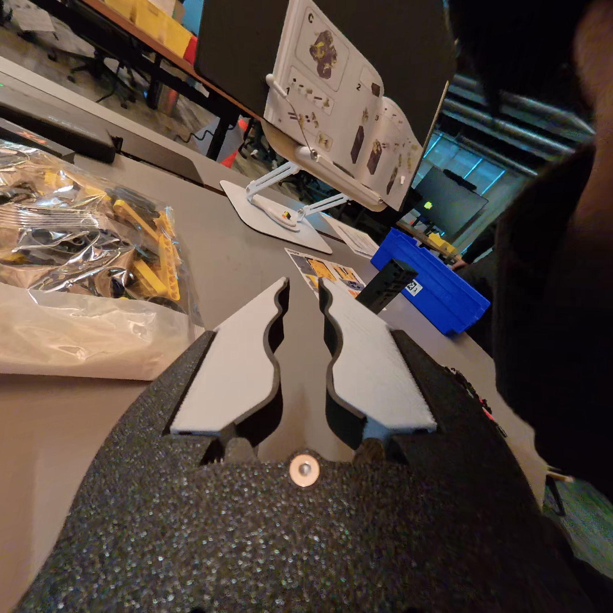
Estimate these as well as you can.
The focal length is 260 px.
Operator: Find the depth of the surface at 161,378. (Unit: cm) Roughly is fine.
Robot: 8
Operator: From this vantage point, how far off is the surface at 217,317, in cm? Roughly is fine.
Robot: 23
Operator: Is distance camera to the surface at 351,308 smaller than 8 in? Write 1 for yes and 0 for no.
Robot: 1
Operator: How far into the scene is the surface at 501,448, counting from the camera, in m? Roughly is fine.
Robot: 0.06
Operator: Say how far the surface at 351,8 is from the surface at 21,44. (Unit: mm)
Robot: 3752
